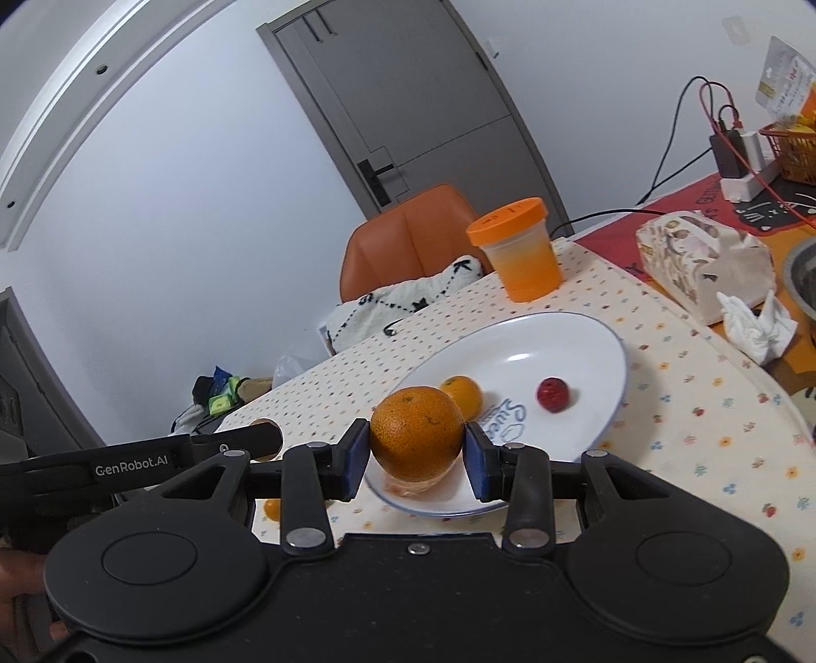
(1) Pulled directly away from the camera, would the orange-lidded jar lead the way ahead of the orange fruit seen at x=417, y=424?
Solution: yes
(2) Would the lens need a longer focus distance for the orange fruit seen at x=417, y=424 than for the orange-lidded jar?
Solution: no
